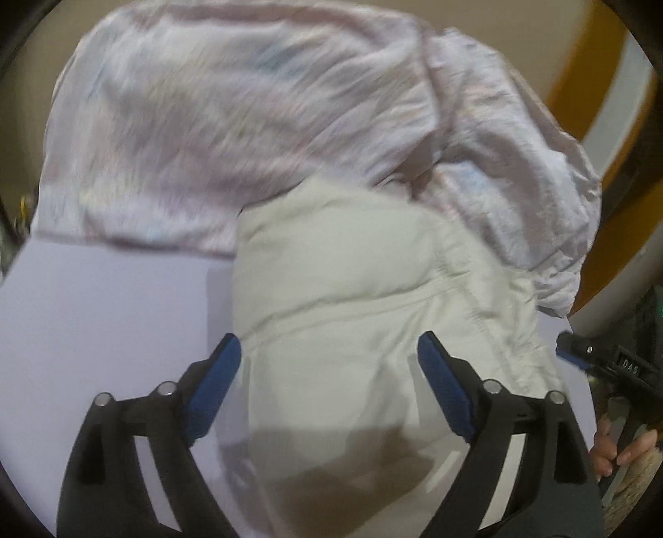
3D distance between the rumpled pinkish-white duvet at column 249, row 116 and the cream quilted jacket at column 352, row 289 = 7.7 in
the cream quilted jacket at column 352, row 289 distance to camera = 5.9 in
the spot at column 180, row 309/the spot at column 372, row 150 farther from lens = the spot at column 372, row 150
